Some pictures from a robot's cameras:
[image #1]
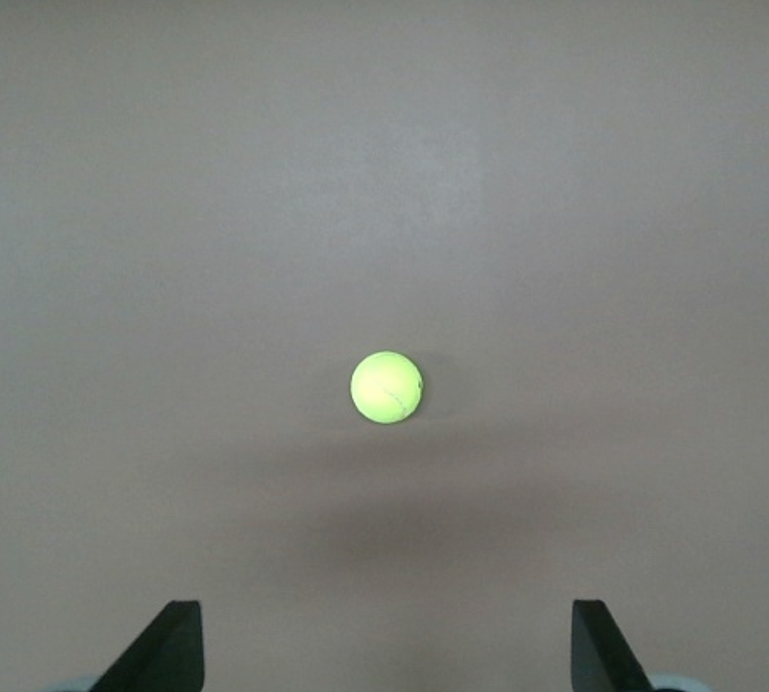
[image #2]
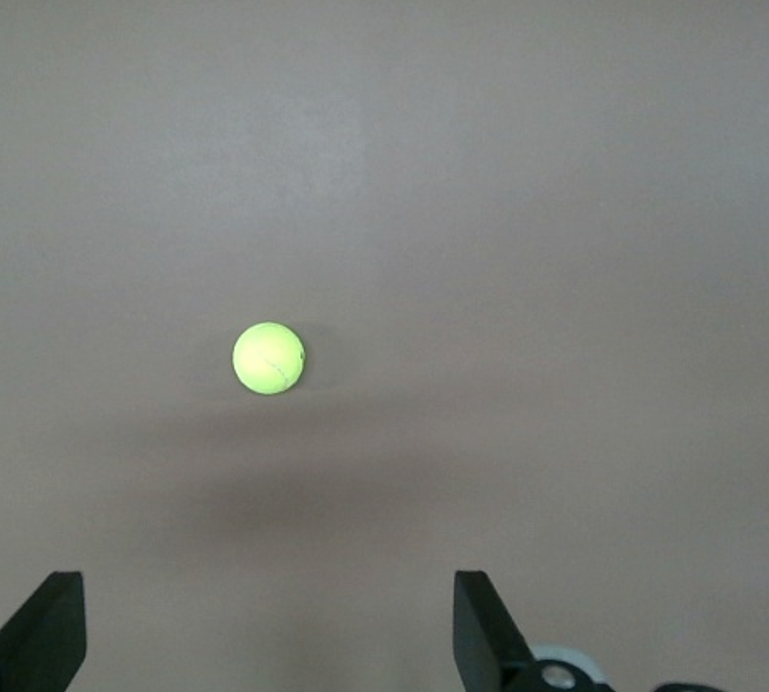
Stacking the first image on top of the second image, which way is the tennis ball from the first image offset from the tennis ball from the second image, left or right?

right

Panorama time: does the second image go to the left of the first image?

no

